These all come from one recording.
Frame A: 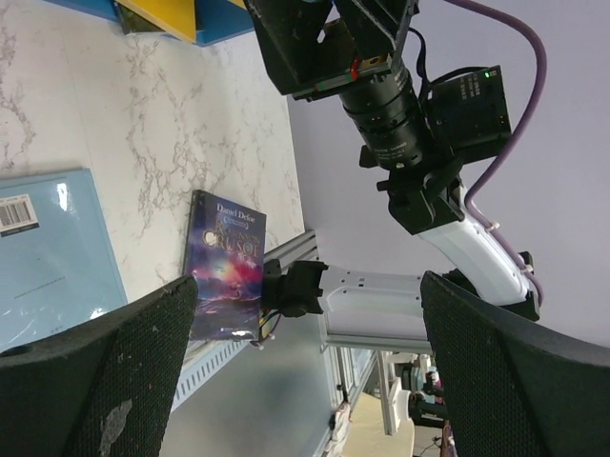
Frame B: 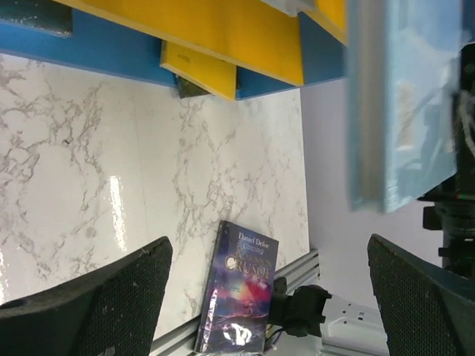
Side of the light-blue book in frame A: left.
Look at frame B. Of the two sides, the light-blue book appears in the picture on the right.
